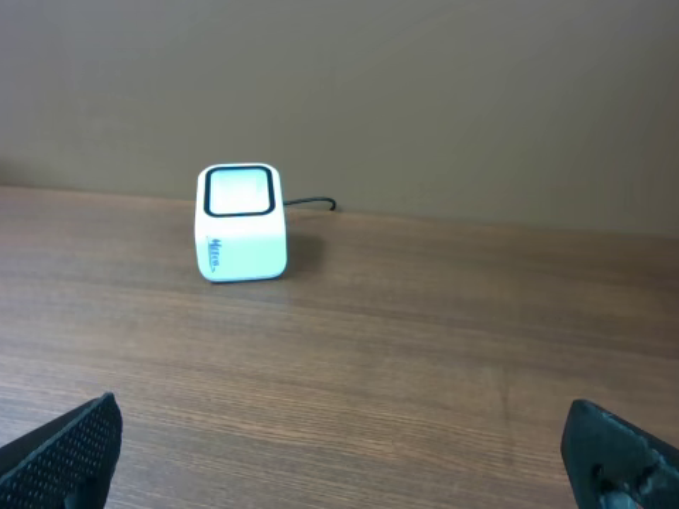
Distance of the scanner from the gripper fingertips?
=> 15.0 inches
